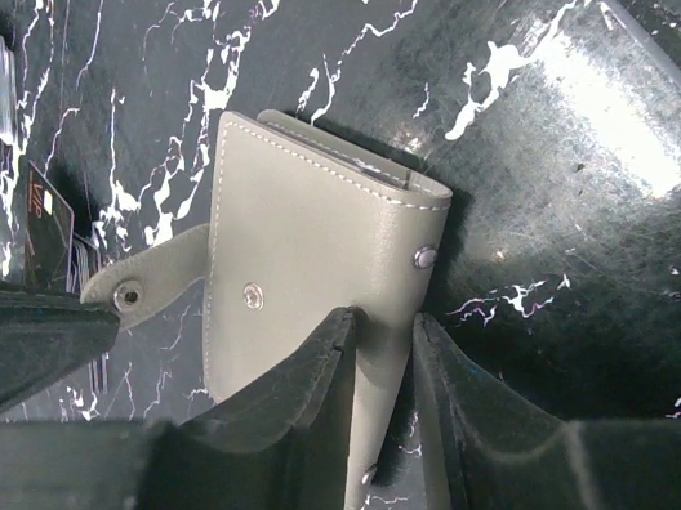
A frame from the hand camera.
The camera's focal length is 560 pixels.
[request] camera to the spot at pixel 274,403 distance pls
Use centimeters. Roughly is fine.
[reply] 9 cm
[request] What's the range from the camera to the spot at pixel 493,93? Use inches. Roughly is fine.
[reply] 5 in
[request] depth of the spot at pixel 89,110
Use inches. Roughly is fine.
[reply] 11 in
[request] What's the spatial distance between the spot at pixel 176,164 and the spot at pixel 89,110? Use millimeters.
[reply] 74 mm
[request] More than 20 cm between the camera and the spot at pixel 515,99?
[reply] no
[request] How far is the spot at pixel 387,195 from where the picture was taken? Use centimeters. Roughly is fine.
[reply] 13 cm
